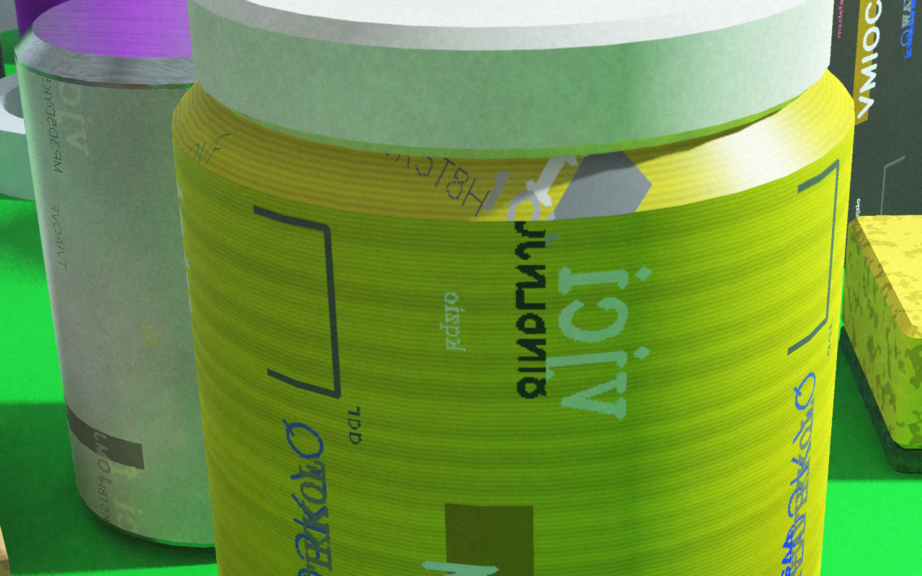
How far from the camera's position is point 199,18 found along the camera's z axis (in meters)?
0.191

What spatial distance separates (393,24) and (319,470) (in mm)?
56

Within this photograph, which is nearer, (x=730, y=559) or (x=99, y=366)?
(x=730, y=559)

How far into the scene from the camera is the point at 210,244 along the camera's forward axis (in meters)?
0.195

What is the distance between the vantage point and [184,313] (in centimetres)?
31.7

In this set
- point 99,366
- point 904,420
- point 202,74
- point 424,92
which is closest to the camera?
point 424,92

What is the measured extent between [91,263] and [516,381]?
16.1 cm

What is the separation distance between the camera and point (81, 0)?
0.344 m

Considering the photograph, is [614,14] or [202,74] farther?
[202,74]

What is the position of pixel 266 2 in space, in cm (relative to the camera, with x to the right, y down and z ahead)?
(-2.2, -3.3, 18.2)

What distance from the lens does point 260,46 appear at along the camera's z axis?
0.591 feet

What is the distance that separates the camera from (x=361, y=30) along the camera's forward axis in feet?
0.566

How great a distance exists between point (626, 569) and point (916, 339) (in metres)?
0.180

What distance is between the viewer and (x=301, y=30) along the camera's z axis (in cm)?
17.6

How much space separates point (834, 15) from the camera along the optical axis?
0.432 m

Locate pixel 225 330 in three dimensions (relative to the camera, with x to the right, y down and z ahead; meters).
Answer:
(-0.029, 0.005, 0.198)

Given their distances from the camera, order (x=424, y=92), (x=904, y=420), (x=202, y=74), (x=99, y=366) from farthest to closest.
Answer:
(x=904, y=420) > (x=99, y=366) > (x=202, y=74) > (x=424, y=92)

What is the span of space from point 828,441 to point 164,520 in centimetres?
16.8

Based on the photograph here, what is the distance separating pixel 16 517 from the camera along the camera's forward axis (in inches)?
14.17

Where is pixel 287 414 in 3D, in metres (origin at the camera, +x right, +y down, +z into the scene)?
(-0.021, 0.015, 0.193)

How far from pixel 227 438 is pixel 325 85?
5.4 cm

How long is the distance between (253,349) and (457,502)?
31 millimetres
